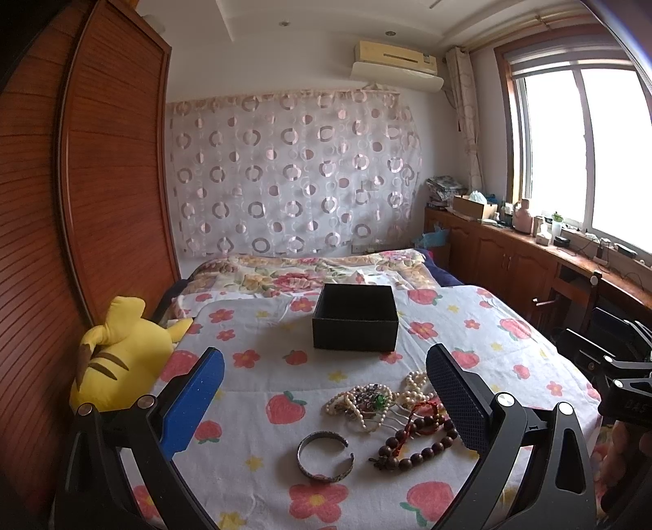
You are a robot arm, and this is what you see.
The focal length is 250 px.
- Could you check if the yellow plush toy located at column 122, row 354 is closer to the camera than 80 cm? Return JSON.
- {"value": true}
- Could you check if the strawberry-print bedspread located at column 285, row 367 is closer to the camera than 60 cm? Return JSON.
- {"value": true}
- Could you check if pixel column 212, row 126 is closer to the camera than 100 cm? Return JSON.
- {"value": false}
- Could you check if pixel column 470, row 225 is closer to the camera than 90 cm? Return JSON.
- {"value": false}
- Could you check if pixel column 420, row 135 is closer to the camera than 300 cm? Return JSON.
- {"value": true}
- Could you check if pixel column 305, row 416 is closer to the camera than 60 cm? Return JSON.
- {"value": true}
